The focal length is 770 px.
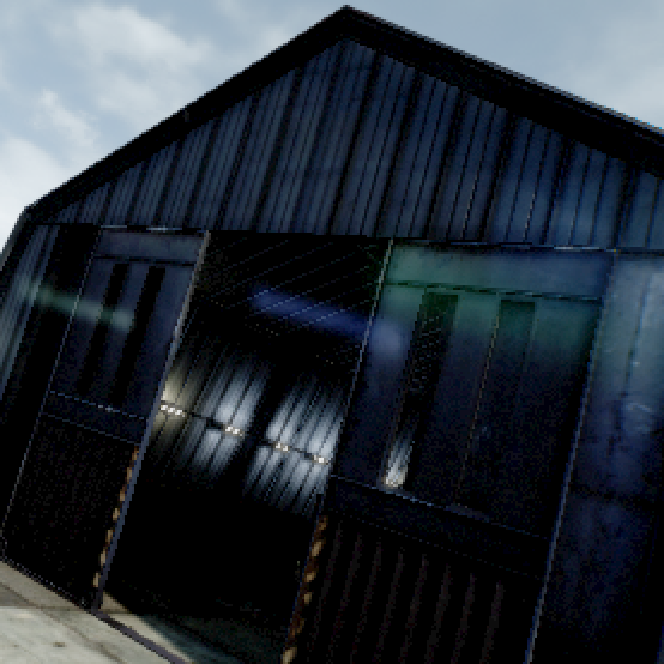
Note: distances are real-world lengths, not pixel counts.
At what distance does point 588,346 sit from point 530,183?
3791 mm

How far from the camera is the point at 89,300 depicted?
22636mm

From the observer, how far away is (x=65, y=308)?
79.2 feet

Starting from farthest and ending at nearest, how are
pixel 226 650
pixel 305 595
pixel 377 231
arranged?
pixel 226 650
pixel 377 231
pixel 305 595

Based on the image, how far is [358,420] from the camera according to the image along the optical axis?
55.8 ft

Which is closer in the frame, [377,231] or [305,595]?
[305,595]

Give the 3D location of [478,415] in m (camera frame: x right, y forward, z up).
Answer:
(2.70, 15.96, -1.63)

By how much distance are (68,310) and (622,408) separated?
54.4ft

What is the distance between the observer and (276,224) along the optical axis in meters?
20.0

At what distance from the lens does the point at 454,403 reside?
634 inches

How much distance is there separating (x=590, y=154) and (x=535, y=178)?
1.08 m

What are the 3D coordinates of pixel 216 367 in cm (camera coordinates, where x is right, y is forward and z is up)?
(-565, 3612, -169)

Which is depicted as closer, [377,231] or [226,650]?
[377,231]

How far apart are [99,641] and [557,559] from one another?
389 inches

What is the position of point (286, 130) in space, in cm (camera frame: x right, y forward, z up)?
(-136, 2081, 548)

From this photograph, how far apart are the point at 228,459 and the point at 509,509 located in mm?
26043

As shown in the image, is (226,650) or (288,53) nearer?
(226,650)

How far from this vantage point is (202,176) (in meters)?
22.0

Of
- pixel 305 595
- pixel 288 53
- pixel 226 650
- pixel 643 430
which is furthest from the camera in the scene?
pixel 288 53

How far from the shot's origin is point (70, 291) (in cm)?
2426

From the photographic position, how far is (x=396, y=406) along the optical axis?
16.7m

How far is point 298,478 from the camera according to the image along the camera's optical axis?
4492cm

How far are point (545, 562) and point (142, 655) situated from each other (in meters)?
8.93
